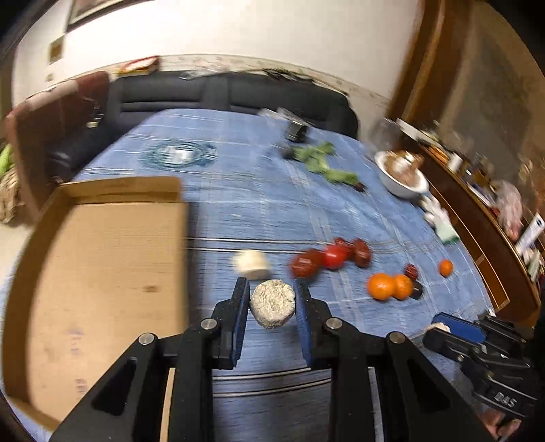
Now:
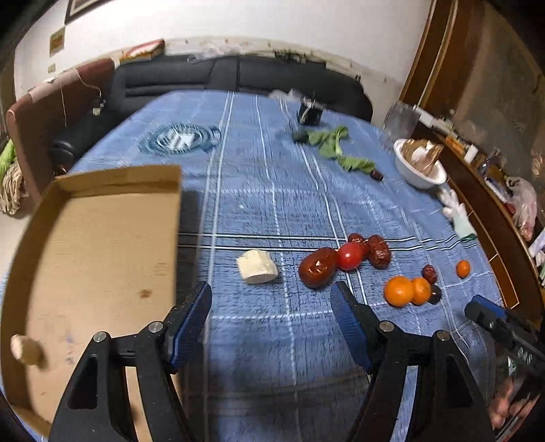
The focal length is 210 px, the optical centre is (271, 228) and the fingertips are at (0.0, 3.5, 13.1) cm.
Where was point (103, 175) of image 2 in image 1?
[108, 183]
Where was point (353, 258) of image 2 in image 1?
[337, 259]
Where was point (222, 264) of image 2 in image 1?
[219, 263]
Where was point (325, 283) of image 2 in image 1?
[311, 280]
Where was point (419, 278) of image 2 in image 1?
[401, 275]
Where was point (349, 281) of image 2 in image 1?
[333, 278]
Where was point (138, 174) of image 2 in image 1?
[142, 184]
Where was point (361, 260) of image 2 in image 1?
[344, 260]
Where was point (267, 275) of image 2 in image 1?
[260, 272]
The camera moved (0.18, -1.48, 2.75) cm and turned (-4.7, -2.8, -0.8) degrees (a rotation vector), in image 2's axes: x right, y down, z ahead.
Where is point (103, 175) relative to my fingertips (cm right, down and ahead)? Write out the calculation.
Match in image 1: (108, 183)
Lens distortion: too large to triangulate
Estimated depth ≈ 19.5 cm
Right of the camera ≈ -21.2 cm
Down from the camera ≈ -6.8 cm
From the fingertips = (right, down, depth) − fingertips = (-21.2, -6.8, 19.5) − (0.0, 3.5, 13.1) = (-21.2, -10.3, 6.4) cm
Between the fingers? no
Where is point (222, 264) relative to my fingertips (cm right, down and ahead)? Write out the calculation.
Match in image 1: (219, 263)
Lens distortion: small
Corrected for the turn = (219, 263) rotated by (4.7, 2.8, 0.8) degrees = (230, 245)
Parallax in y = 245 − 264 = -19 px
Pixels from centre = 245 − 228 = 17 px
Depth = (focal length × move down − pixels from centre × move ahead) ÷ parallax = (210 × (-1.48) − 17 × 2.75) ÷ (-19) = (-310.8 − 46.75) ÷ (-19) = -357.55 ÷ (-19) = 18.8 cm
Right of the camera = (x − centre x) × depth ÷ focal length = (222 − 271) × 18.8 ÷ 210 = -4.4 cm
Down from the camera = (y − centre y) × depth ÷ focal length = (264 − 228) × 18.8 ÷ 210 = 3.2 cm
From the fingertips = (right, down, depth) − fingertips = (-4.4, 3.2, 18.8) − (0.0, 3.5, 13.1) = (-4.4, -0.3, 5.7) cm
Between the fingers? no
